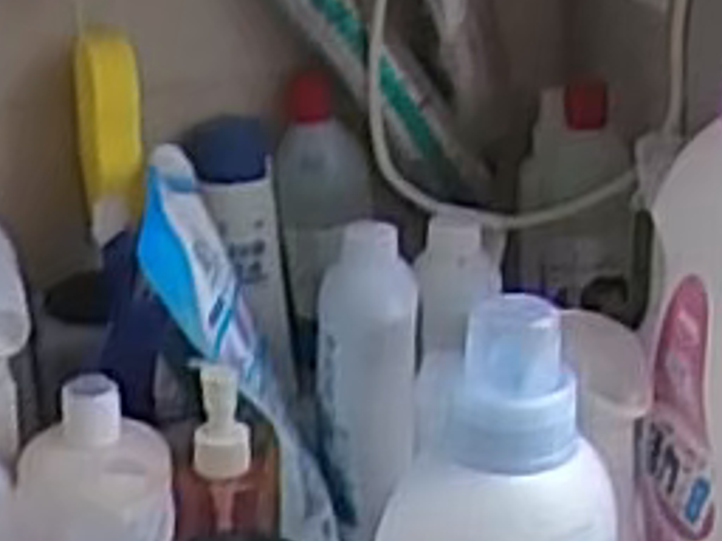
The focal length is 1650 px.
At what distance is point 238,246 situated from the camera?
41.58 inches

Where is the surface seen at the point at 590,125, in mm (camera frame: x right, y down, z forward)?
(144, -91, 1026)

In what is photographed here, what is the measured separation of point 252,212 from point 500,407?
41.6 centimetres

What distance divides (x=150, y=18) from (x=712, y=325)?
17.70 inches

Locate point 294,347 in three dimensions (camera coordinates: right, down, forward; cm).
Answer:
(-4.4, 5.2, 111.4)

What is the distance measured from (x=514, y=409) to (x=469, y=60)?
1.373ft

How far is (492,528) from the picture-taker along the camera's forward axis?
674mm

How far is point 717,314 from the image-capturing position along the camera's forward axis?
73.7cm

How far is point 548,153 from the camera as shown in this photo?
1067mm

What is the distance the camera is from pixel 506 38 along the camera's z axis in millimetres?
1058

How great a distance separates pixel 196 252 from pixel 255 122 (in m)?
0.155

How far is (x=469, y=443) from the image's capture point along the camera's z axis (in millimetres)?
675

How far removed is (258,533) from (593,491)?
0.201m

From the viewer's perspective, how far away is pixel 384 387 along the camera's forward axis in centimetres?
92.1

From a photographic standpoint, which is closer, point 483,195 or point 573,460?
point 573,460

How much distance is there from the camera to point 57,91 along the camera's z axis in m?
1.035

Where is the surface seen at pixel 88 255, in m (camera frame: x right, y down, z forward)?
(-0.171, -0.010, 1.050)

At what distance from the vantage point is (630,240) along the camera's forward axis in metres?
0.988

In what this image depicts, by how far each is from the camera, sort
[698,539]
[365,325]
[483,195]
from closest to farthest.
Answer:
[698,539], [365,325], [483,195]

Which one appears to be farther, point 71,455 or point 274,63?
point 274,63

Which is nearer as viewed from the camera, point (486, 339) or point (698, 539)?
point (486, 339)

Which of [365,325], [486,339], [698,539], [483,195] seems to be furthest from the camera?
[483,195]

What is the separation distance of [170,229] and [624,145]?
0.272 meters
